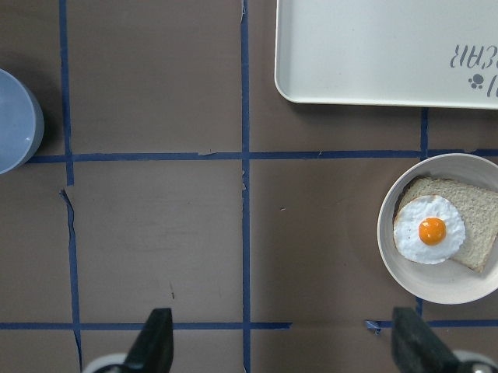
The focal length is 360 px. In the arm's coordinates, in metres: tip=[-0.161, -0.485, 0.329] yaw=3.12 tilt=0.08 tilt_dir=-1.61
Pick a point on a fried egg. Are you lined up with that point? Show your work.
Fried egg: at (429, 227)
Spot straight below the gripper: (262, 221)
Error right in the image ≈ 0.215 m
Error up in the image ≈ -0.008 m
Image right, in the arm's axes = (cos(yaw), sin(yaw)) = (cos(3.12), sin(3.12)) = (-1.000, 0.022)
Image up, in the arm's axes = (-sin(yaw), cos(yaw)) = (-0.022, -1.000)
Move = error right · image right + error up · image up = 0.215 · (-1.000, 0.022) + (-0.008) · (-0.022, -1.000) = (-0.215, 0.013) m
Goal = tip + move = (-0.161, -0.485) + (-0.215, 0.013) = (-0.376, -0.472) m
Length of the move = √((-0.215)² + 0.013²) = 0.215 m
Lined up (within 0.02 m)? 0.215 ≥ 0.02, so no
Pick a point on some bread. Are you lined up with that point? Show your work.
Bread: at (476, 203)
Spot straight below the gripper: (262, 221)
Error right in the image ≈ 0.284 m
Error up in the image ≈ 0.020 m
Image right, in the arm's axes = (cos(yaw), sin(yaw)) = (cos(3.12), sin(3.12)) = (-1.000, 0.022)
Image up, in the arm's axes = (-sin(yaw), cos(yaw)) = (-0.022, -1.000)
Move = error right · image right + error up · image up = 0.284 · (-1.000, 0.022) + 0.020 · (-0.022, -1.000) = (-0.284, -0.014) m
Goal = tip + move = (-0.161, -0.485) + (-0.284, -0.014) = (-0.445, -0.499) m
Length of the move = √((-0.284)² + (-0.014)²) = 0.284 m
Lined up (within 0.02 m)? 0.284 ≥ 0.02, so no
